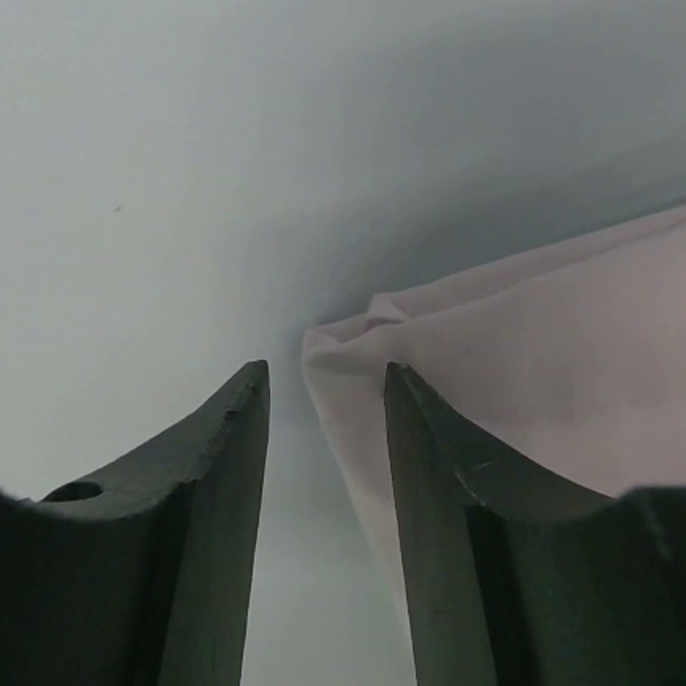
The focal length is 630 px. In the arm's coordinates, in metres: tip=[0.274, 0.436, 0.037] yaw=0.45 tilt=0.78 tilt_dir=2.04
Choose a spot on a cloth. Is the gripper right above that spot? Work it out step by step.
Cloth: at (654, 349)
Spot straight below the gripper: (327, 365)
Error right in the picture ≈ 0.082 m
Error up in the picture ≈ 0.005 m
Picture right, in the arm's axes = (cos(yaw), sin(yaw)) = (cos(0.45), sin(0.45)) = (0.900, 0.435)
Picture up, in the arm's axes = (-sin(yaw), cos(yaw)) = (-0.435, 0.900)
Move = error right × picture right + error up × picture up = 0.082 × (0.900, 0.435) + 0.005 × (-0.435, 0.900) = (0.072, 0.040) m
New position = tip + move = (0.274, 0.436) + (0.072, 0.040) = (0.346, 0.476) m
Distance to move = √(0.072² + 0.040²) = 0.082 m
Lined up (within 0.02 m)? 0.082 ≥ 0.02, so no
